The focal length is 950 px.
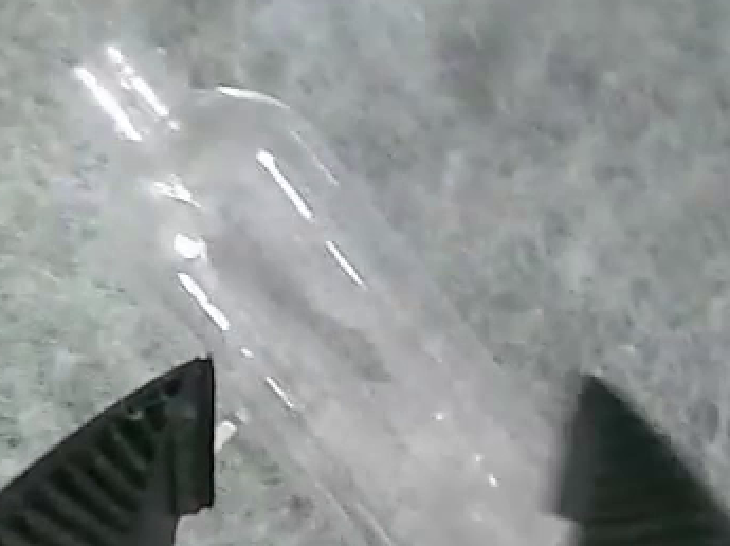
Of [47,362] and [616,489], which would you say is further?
[47,362]

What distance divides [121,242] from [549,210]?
8.8 cm

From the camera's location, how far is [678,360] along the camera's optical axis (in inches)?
8.57

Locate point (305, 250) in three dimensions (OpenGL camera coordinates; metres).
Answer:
(-0.012, 0.005, -0.195)

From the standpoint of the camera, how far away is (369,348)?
204 mm

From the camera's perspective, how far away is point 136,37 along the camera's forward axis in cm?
17.9

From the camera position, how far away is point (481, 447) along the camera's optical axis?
0.707 ft

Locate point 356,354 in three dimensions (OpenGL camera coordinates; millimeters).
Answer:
(-2, -17, -204)

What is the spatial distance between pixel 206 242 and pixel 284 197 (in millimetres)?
19

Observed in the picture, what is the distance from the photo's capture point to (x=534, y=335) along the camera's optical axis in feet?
0.69

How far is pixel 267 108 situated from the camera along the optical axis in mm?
184

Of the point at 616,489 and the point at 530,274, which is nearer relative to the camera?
the point at 616,489

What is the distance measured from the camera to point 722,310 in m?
0.22

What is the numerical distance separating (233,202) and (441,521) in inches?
3.46

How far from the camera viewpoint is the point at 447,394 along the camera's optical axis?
8.28 inches

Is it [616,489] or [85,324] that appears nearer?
[616,489]

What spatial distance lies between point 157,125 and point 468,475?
0.10 meters

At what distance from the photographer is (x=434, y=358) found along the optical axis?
0.679 feet

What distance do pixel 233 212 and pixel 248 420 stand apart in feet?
0.15

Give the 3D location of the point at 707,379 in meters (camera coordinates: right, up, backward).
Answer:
(0.077, -0.024, -0.220)

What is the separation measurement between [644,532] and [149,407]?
2.43 inches
